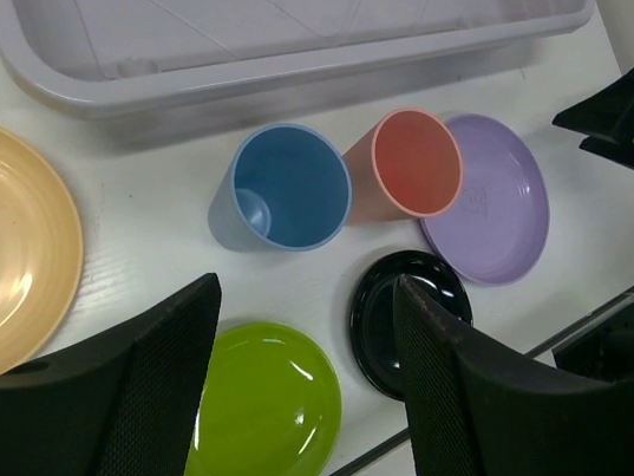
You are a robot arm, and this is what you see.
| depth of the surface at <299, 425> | 41 cm |
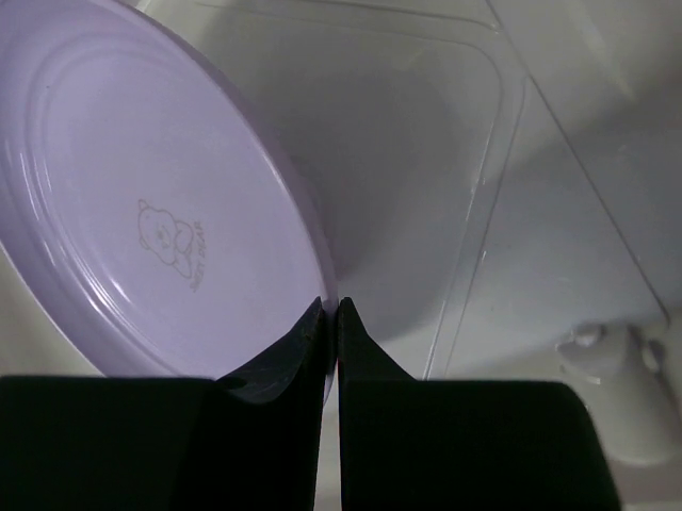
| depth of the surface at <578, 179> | 16 cm |
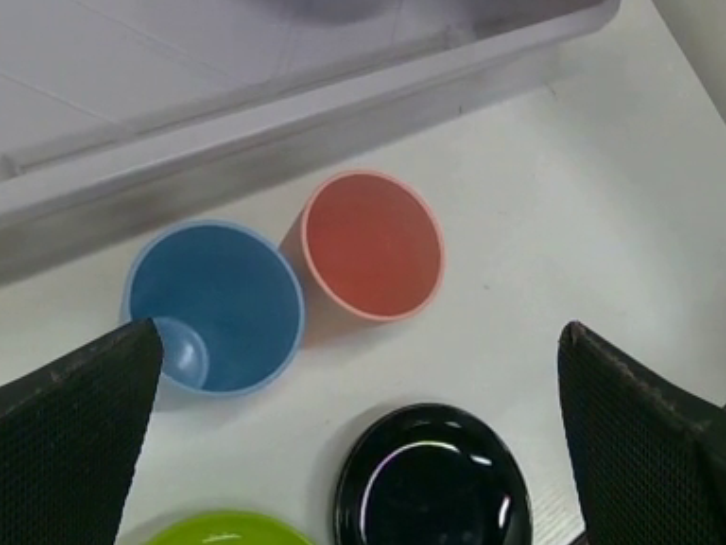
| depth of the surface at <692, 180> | 75 cm |
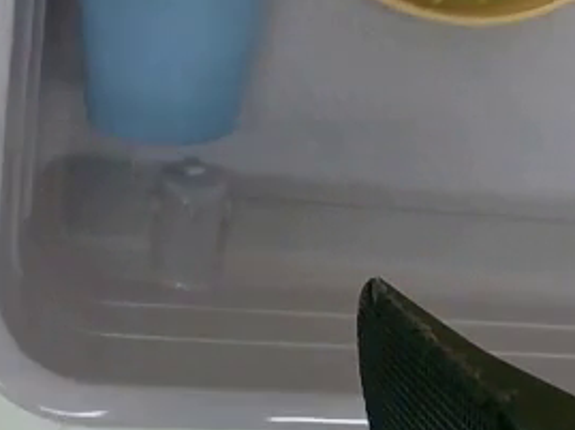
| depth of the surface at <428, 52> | 40 cm |
